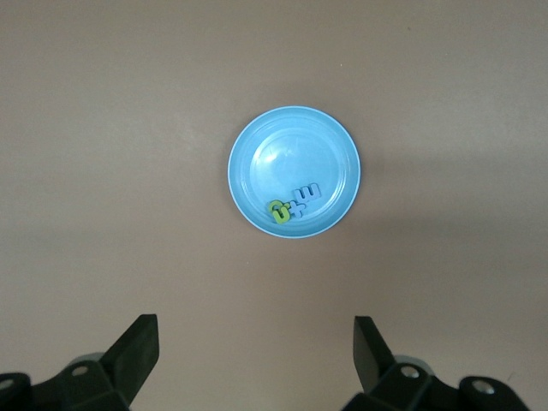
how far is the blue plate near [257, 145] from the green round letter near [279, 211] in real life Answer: roughly 0.108 meters
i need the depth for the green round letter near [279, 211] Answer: roughly 0.526 meters
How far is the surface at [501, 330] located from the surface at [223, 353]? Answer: roughly 0.480 meters
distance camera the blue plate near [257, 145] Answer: roughly 0.514 meters
